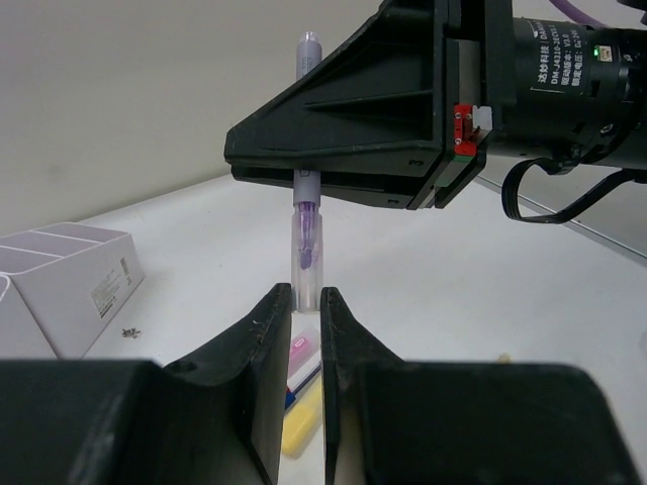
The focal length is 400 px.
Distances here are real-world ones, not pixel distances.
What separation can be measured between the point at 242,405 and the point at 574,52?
0.558 ft

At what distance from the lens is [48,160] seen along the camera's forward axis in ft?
1.765

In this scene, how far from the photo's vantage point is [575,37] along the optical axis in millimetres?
149

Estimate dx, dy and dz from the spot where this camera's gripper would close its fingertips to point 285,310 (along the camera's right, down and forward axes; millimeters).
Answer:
(-5, 2, -28)

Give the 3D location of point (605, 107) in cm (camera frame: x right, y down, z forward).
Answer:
(11.1, -5.5, 15.2)

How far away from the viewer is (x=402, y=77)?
153 millimetres

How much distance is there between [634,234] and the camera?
65.8 centimetres

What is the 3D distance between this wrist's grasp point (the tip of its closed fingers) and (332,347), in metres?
0.063

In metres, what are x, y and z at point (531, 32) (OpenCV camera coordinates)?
(0.080, -0.082, 0.148)

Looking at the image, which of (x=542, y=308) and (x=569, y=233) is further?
(x=569, y=233)

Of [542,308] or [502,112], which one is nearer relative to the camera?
[502,112]

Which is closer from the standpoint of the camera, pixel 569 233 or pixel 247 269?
pixel 247 269

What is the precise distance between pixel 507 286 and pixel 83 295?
503mm

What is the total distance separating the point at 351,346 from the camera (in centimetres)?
8.8

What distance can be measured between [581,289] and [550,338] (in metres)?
0.114

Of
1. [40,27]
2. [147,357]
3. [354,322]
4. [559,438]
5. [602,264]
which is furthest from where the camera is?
[602,264]

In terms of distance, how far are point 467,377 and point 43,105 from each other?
63.0 cm

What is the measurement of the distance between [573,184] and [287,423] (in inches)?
25.79

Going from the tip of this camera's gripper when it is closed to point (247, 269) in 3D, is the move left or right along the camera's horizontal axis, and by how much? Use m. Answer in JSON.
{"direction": "left", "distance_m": 0.091}

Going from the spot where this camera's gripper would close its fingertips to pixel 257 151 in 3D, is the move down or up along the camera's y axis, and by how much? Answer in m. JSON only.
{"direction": "up", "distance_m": 0.053}

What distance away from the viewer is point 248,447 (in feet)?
0.219

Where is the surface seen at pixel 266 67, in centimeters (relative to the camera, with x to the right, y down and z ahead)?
(-9.1, -31.1, 67.4)

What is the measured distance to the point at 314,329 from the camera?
45.0 centimetres

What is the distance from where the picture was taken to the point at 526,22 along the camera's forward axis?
0.493 ft

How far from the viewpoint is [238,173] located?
0.163 meters

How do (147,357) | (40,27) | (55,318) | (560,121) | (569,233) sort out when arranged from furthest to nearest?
(569,233) → (40,27) → (147,357) → (55,318) → (560,121)

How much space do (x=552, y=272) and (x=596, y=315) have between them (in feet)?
0.265
